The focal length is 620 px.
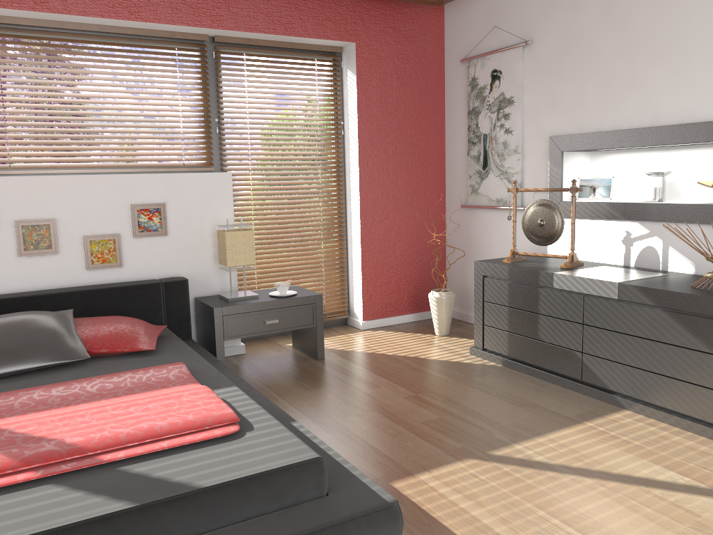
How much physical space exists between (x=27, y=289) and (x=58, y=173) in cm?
75

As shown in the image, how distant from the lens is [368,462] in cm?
250

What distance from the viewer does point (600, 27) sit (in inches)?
141

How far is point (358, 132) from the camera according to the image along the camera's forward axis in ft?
14.8

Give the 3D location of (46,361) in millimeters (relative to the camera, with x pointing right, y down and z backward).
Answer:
(-1394, 425, -2780)

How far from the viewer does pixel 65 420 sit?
207 centimetres

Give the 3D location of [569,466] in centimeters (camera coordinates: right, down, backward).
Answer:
(83, 78, -241)

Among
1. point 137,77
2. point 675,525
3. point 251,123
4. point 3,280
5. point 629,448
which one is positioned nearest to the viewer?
point 675,525

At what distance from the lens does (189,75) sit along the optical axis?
4.10m

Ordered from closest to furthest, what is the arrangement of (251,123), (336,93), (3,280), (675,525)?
(675,525) → (3,280) → (251,123) → (336,93)

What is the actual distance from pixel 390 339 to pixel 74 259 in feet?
6.95

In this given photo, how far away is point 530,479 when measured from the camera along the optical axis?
2317mm

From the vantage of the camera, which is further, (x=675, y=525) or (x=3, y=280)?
(x=3, y=280)

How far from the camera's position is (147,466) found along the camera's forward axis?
71.9 inches

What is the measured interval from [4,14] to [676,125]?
3.71 meters

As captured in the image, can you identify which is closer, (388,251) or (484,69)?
(484,69)

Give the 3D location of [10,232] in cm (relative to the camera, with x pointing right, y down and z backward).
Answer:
(-190, -19, -339)

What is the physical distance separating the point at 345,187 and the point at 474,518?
3.08 m

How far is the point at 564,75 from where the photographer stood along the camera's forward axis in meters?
3.83

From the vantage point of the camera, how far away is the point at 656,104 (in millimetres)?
3312

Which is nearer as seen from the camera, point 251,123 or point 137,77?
point 137,77

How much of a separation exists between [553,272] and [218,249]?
2.00 m

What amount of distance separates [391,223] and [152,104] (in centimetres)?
190
